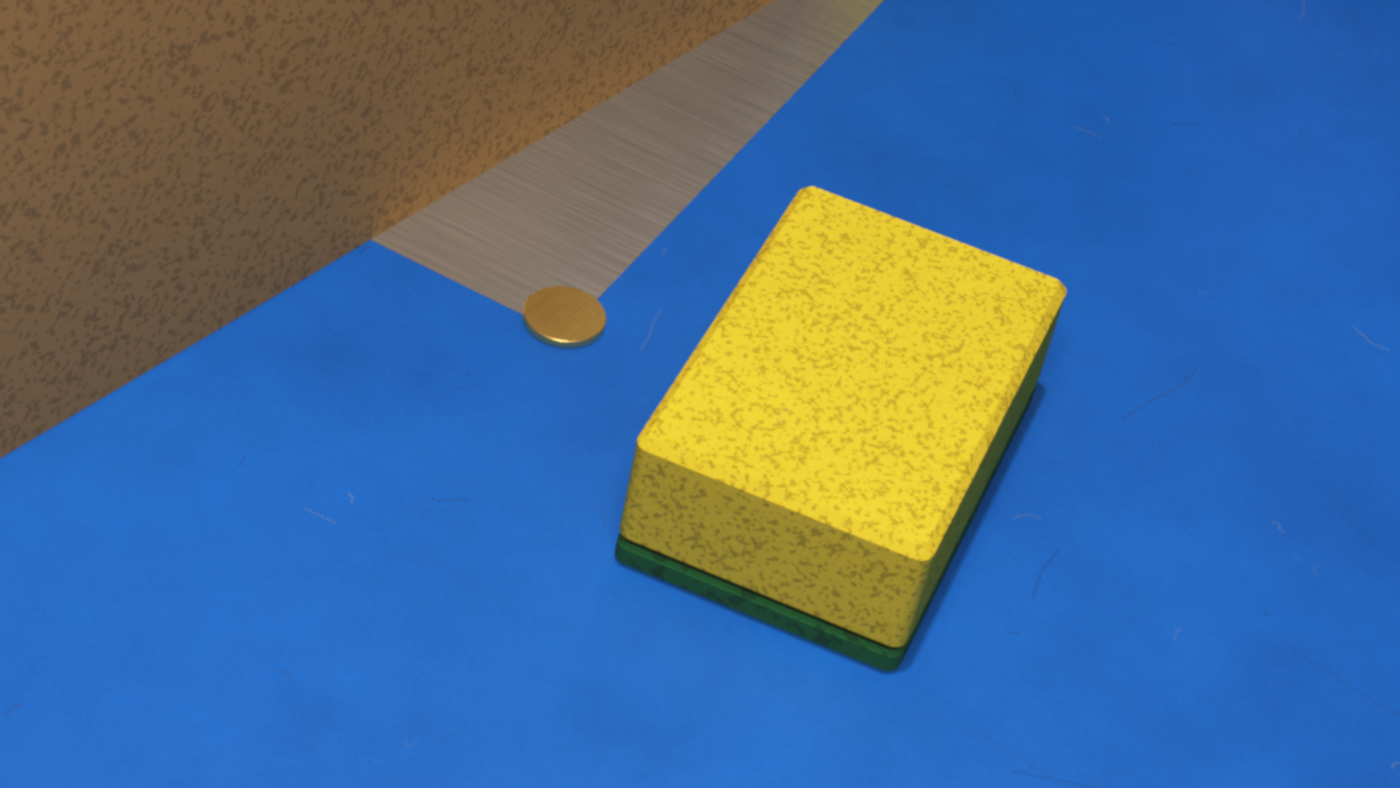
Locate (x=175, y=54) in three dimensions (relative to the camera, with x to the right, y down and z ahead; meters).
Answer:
(-0.099, -0.064, 0.551)

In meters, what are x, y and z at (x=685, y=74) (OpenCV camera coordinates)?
(-0.004, -0.077, 0.706)

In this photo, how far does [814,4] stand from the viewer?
737mm

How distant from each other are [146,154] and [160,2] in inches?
1.38

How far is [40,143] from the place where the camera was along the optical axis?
53.3 cm

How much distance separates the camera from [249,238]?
60.5cm

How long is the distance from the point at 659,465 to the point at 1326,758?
0.472 ft

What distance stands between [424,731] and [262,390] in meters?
0.096

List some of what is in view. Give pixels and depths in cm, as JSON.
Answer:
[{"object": "coin", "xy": [564, 316], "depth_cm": 63.2}]

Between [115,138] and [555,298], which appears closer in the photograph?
[115,138]

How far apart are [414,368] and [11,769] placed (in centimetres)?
13.4

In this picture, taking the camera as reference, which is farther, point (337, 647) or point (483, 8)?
point (483, 8)

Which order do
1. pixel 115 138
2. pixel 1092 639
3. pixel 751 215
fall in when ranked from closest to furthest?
pixel 115 138, pixel 1092 639, pixel 751 215

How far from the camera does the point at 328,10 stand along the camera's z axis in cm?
58.3

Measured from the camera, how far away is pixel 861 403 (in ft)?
1.896

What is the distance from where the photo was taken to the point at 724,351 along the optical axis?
22.94 inches

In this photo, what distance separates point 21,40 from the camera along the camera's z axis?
0.514 metres

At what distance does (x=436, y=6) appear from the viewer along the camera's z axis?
613mm
